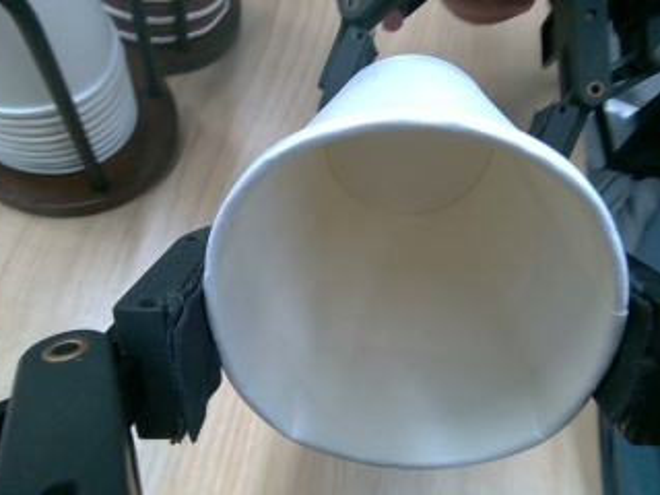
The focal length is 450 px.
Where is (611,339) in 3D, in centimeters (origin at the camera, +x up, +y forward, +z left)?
(-1.5, 7.2, -4.6)

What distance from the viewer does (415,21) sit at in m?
0.338

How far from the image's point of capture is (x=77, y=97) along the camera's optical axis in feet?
0.615

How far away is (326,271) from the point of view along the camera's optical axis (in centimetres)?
11.6

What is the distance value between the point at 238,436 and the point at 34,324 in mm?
104

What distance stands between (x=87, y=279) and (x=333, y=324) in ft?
0.529

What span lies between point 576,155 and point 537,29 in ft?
0.420

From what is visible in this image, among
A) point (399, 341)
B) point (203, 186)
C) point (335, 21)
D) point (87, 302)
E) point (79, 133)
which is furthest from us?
point (335, 21)

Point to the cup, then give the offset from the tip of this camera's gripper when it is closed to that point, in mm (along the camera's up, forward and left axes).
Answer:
(413, 256), offset (-1, 19, -12)

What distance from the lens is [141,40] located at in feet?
0.709

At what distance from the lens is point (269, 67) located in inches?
11.43

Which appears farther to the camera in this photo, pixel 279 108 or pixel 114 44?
pixel 279 108

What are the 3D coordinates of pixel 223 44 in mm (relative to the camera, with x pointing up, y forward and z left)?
(127, 280, 66)

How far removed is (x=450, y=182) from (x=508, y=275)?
0.156 ft

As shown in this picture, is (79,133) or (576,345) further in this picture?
(79,133)

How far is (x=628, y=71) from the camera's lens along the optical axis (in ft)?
0.474

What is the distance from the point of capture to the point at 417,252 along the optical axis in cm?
13.1

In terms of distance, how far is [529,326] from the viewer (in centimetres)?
9.0
